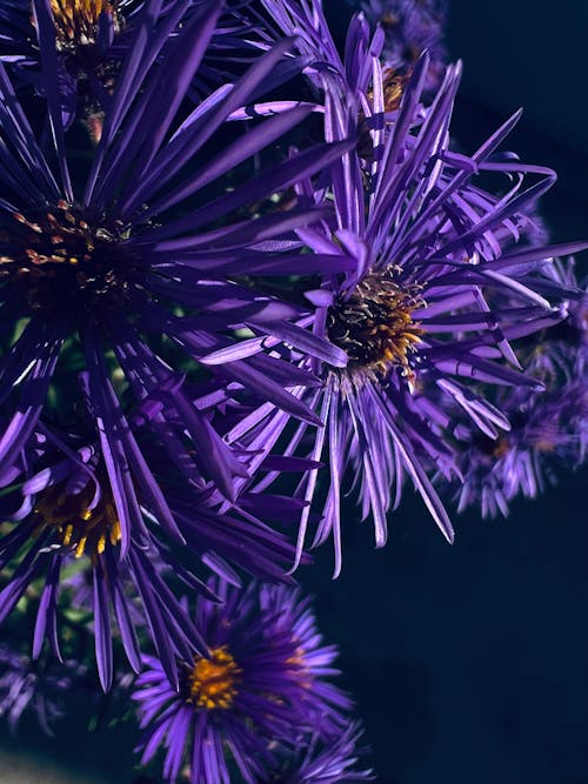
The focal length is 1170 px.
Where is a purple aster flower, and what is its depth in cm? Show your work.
Position in the image: (409, 290)
Edges: (381, 544), (423, 60)
Size in the image = √((423 - 381)² + (544 - 60)²) = 486 px
Real size ≈ 4.1 cm
Depth = focal length · real size / size in the image = 1170 · 4.1 / 486 = 9.9 cm
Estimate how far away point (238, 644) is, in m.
0.134
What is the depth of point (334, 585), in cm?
17.3
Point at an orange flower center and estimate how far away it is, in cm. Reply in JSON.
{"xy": [213, 679], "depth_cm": 13.0}
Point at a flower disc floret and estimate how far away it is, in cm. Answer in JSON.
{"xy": [64, 260], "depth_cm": 8.7}
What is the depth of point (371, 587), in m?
0.178
